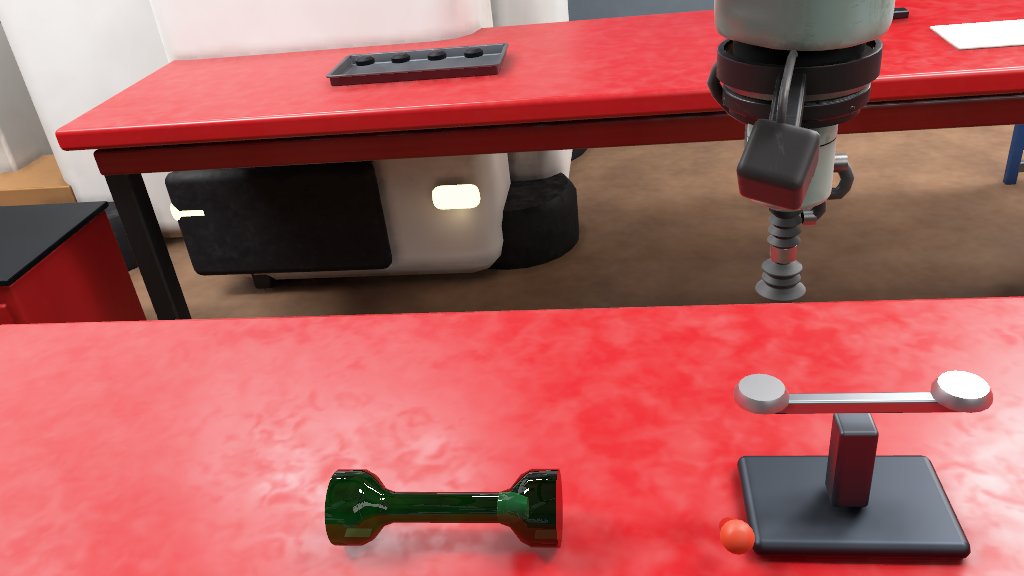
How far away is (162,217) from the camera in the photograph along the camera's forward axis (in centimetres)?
342.3

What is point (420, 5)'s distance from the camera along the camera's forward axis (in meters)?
2.47

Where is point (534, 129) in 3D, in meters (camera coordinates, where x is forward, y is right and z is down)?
(2.013, 0.055, -0.385)

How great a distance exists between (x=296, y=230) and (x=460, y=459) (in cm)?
211.1

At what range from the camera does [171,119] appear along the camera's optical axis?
2.08m

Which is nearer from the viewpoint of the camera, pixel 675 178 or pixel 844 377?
pixel 844 377

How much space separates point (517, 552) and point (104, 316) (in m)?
2.22

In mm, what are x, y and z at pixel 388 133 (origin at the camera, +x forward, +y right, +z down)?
(2069, -308, -386)

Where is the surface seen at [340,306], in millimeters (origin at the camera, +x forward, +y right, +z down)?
(2914, -603, 65)

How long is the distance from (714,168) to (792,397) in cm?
305.4

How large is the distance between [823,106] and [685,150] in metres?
3.60

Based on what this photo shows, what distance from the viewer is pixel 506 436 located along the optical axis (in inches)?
35.47

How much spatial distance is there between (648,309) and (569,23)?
167.7cm

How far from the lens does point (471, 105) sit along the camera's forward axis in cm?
195.2

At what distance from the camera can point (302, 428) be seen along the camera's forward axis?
0.95 meters

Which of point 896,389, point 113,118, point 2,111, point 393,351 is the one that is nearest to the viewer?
point 896,389

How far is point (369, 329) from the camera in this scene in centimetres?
112.1

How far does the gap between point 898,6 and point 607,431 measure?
1968 millimetres

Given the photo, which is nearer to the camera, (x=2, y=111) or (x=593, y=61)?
(x=593, y=61)

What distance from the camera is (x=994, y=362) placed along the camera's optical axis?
925 mm

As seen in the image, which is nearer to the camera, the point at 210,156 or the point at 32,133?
the point at 210,156

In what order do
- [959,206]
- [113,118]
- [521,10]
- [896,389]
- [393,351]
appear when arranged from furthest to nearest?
[959,206] → [521,10] → [113,118] → [393,351] → [896,389]

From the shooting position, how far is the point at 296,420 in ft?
3.16
